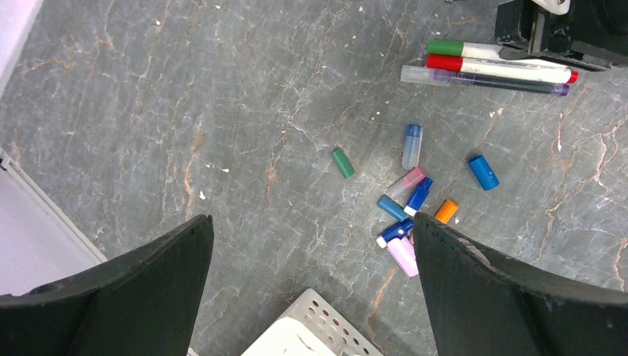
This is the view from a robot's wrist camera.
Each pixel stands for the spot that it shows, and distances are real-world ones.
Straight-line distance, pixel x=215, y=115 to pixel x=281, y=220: 14.1 centimeters.
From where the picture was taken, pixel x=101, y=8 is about 40.9 centimeters away.
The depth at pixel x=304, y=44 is 34.9 centimeters.
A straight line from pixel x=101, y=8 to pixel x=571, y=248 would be 57.1 centimeters long.
